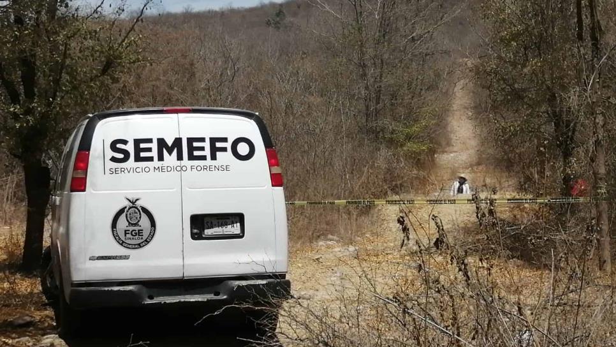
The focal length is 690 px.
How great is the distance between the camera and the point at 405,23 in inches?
908

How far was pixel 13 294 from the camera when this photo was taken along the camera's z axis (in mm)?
8492

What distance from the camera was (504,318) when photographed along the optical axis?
4.11 meters

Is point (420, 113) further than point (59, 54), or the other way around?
point (420, 113)

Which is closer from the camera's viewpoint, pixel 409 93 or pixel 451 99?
pixel 409 93

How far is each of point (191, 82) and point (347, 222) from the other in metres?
10.4

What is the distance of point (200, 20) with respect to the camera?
144 feet

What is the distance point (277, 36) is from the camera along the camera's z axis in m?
52.7

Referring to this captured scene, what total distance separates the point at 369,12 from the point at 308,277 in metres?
14.0

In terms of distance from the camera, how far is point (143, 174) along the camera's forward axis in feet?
19.3

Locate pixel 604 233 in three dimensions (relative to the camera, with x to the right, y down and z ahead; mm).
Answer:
(3903, 786, 9141)

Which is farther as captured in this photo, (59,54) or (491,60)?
(491,60)

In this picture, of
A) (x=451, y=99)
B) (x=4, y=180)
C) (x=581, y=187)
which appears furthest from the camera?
(x=451, y=99)

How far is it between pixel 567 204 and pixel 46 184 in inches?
307

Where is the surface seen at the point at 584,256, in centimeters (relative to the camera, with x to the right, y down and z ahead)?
(171, 51, 429)

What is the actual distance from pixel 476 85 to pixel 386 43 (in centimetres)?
686

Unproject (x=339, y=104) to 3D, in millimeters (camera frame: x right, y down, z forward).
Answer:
(870, -1890, 19125)

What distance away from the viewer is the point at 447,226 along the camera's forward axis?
13672 millimetres

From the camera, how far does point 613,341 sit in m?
4.37

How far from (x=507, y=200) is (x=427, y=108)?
1341 cm

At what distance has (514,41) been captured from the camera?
1286 centimetres

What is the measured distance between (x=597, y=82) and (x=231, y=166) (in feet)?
19.2

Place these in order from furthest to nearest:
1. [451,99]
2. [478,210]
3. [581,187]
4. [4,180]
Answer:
[451,99], [4,180], [581,187], [478,210]
